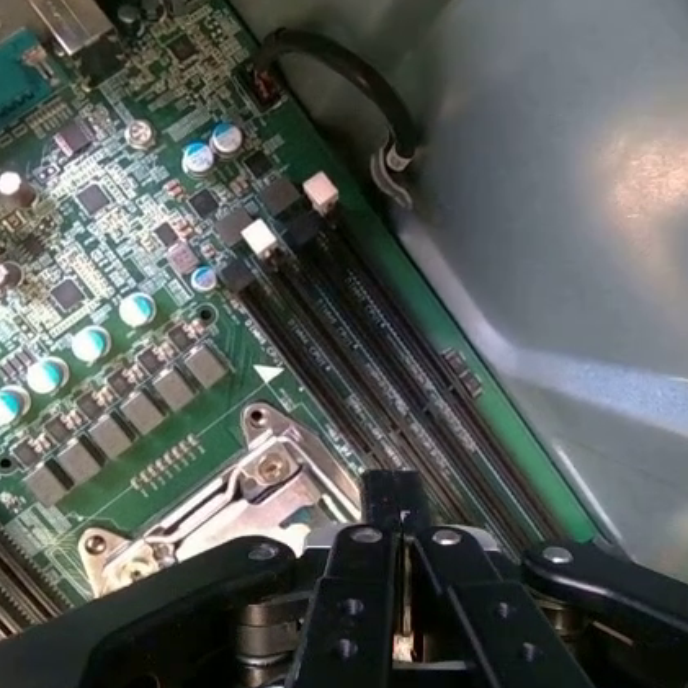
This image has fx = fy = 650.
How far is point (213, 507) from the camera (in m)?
0.18
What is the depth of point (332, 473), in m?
0.18
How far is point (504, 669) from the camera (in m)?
0.07
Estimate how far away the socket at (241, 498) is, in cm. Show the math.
True size ≈ 7.3 cm
Edge pixels: (94, 584), (326, 449)
Size in the image = sqrt((326 - 94)^2 + (584 - 449)^2) = 268 px
Depth = focal length * true size / size in the image = 650 * 7.3 / 268 = 17.7 cm
